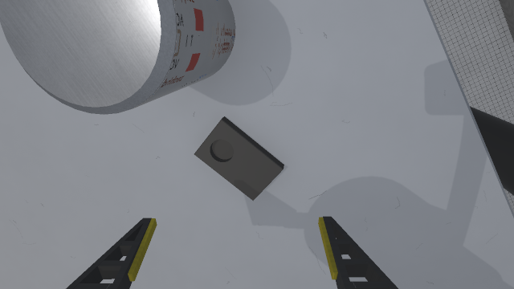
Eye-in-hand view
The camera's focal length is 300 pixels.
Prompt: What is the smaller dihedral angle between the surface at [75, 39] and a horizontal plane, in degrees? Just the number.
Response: 0

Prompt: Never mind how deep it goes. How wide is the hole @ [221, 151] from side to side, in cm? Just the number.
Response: 1.9

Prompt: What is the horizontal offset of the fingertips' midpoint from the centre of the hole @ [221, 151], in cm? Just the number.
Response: 3.0

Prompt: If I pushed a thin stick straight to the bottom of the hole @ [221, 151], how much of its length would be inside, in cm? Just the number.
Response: 0.6

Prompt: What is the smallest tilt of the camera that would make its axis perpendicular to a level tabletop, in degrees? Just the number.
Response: 21

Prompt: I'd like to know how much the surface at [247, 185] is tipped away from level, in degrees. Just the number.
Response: 0

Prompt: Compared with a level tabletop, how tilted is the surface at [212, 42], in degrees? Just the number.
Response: 90

